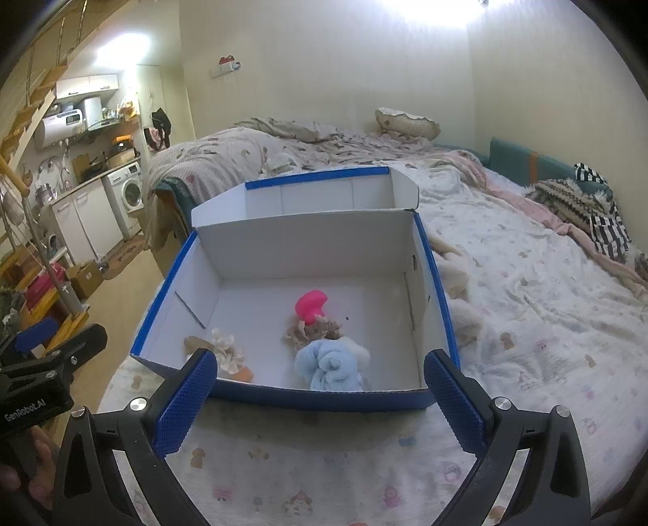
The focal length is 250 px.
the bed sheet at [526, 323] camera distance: 29.6 cm.
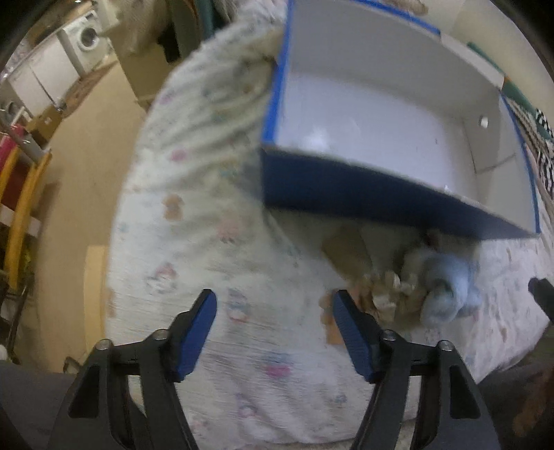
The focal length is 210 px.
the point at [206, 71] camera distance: 23.1 cm.
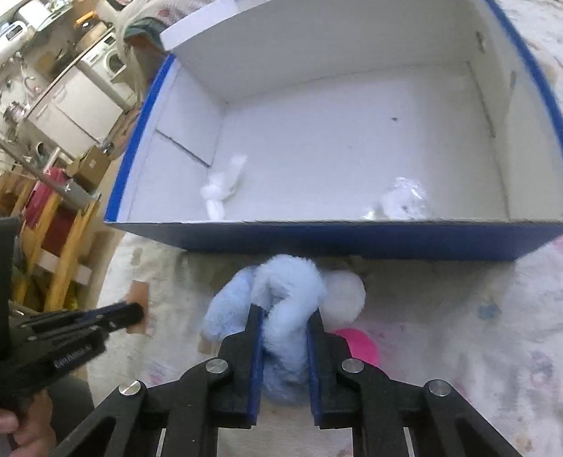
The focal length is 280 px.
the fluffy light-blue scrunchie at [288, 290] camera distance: 11.2 cm.
